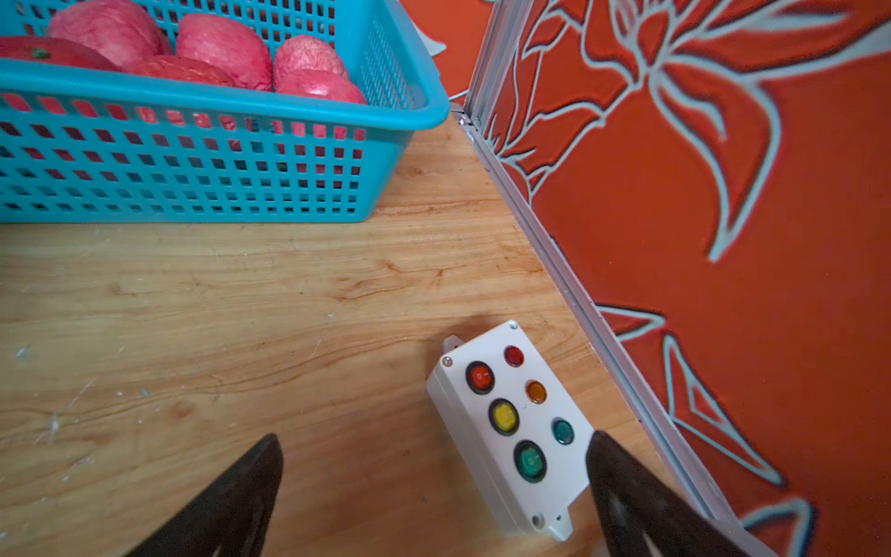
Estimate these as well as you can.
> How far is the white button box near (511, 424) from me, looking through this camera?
I'd say 0.156 metres.
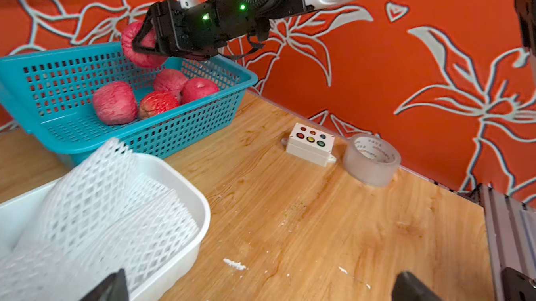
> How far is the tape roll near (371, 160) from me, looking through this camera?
I'd say 0.468 metres.
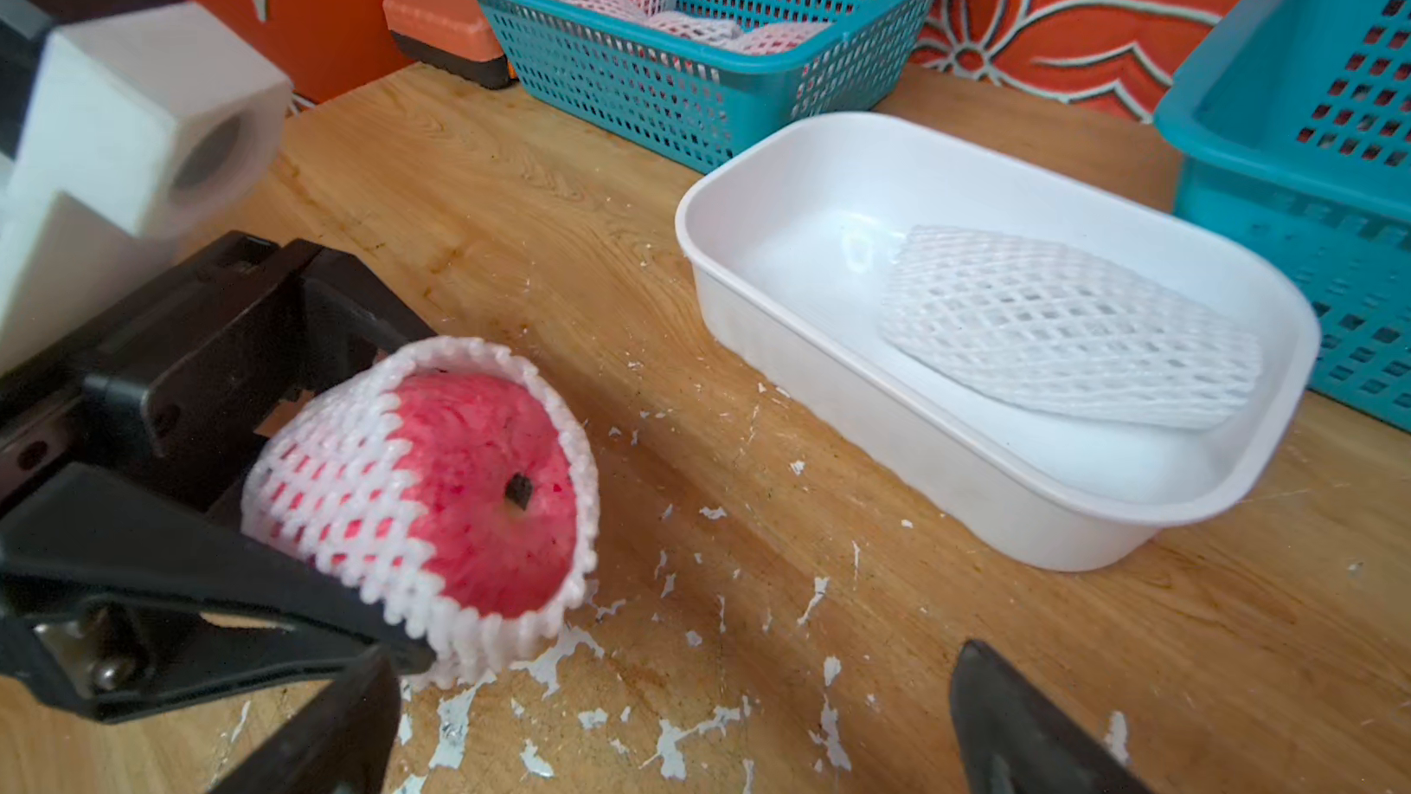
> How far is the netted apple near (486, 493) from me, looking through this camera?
I'd say 0.139 metres.
